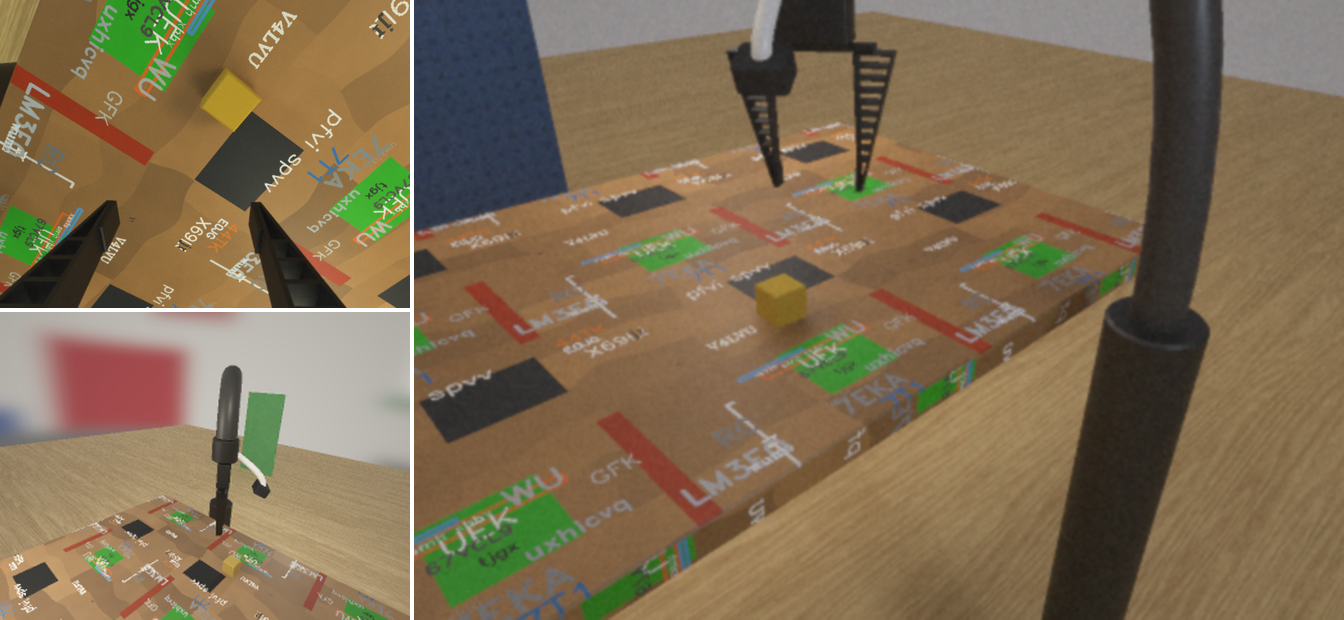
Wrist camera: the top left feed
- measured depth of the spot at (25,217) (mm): 281
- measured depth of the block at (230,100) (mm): 187
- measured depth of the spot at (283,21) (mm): 194
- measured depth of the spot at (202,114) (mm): 226
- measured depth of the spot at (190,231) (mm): 281
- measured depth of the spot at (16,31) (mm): 833
